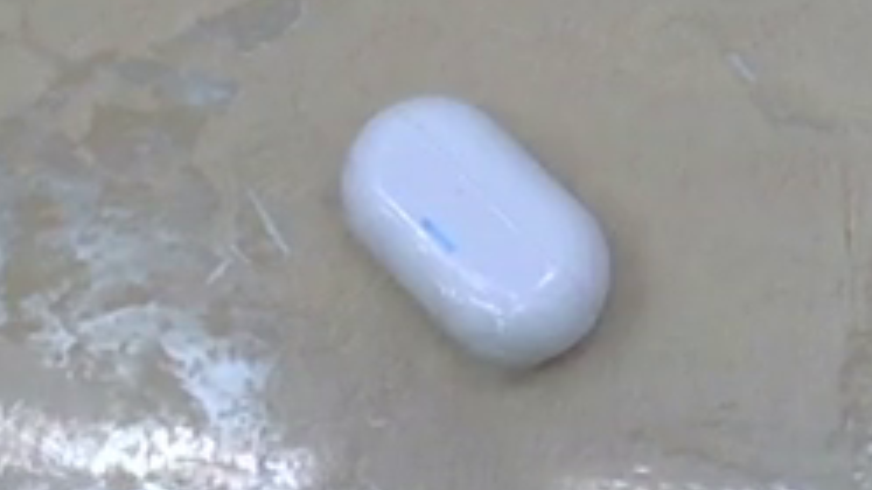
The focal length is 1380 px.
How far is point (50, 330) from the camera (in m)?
0.325
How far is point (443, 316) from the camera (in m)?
0.293
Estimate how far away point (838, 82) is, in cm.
30.9
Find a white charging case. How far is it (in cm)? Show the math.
Pixel: (485, 239)
Opposite edges: (369, 124), (582, 337)
Size in pixels = √((582 - 369)² + (337 - 124)²) = 301 px
Physical size ≈ 6.6 cm
Depth = focal length × physical size / size in pixels = 1380 × 6.6 / 301 = 30.3 cm
